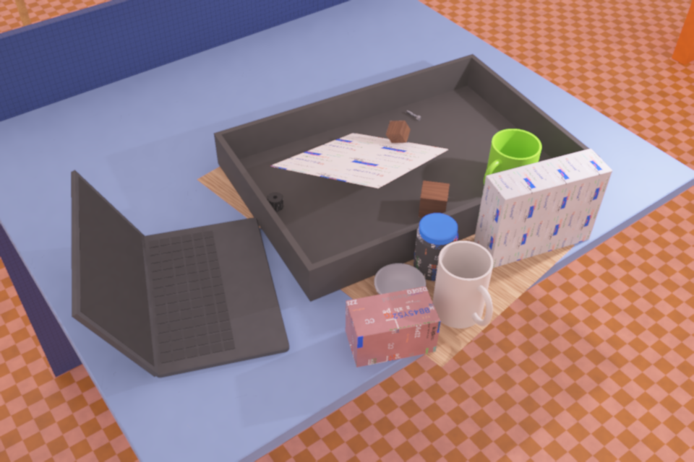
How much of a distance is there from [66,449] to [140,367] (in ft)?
3.24

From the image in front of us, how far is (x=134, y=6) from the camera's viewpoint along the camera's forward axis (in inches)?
62.81

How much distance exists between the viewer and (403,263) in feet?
4.24

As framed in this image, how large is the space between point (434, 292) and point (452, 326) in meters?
0.06

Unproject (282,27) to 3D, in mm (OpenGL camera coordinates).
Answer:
(-159, 502, -1852)

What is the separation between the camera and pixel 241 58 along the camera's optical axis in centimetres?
175.0

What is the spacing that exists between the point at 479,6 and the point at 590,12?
531mm

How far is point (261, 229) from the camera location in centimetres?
134.8

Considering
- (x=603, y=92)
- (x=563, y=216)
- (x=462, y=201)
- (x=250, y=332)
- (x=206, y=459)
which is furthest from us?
(x=603, y=92)

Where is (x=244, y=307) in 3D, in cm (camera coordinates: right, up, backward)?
(-16.4, -12.3, -120.4)

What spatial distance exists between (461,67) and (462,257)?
1.941 feet

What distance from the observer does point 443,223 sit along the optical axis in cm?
121.6

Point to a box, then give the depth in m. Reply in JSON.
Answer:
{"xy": [541, 206], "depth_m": 1.221}

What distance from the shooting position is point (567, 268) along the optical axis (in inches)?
95.62

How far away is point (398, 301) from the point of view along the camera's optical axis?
3.722 ft

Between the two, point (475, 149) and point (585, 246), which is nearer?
point (585, 246)

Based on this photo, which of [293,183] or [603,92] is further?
[603,92]

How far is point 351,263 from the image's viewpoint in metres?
1.22
